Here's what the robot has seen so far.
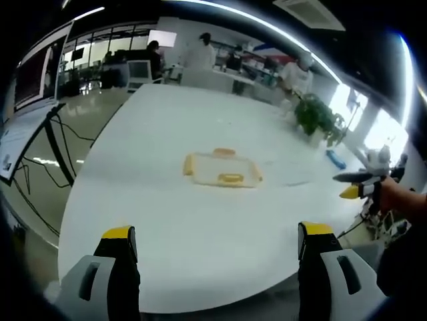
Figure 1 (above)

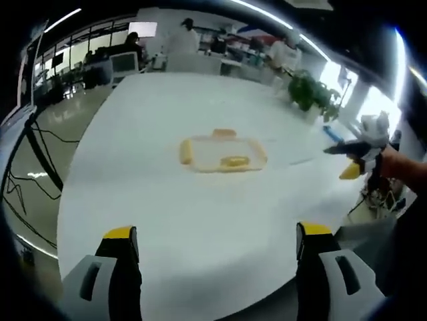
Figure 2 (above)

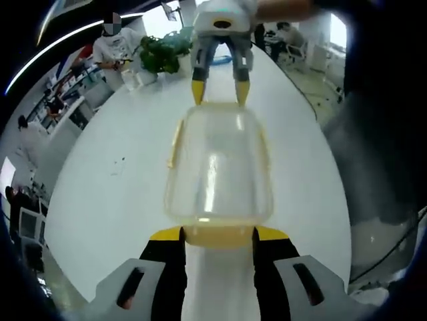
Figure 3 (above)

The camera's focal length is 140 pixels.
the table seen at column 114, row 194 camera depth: 11.6 inches
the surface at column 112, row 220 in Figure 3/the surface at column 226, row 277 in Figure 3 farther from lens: the surface at column 112, row 220 in Figure 3
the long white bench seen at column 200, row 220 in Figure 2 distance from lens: 8.2 inches
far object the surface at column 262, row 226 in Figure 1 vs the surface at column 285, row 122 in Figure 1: the surface at column 285, row 122 in Figure 1
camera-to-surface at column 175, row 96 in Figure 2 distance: 20.4 inches
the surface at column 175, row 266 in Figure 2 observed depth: 5.9 inches
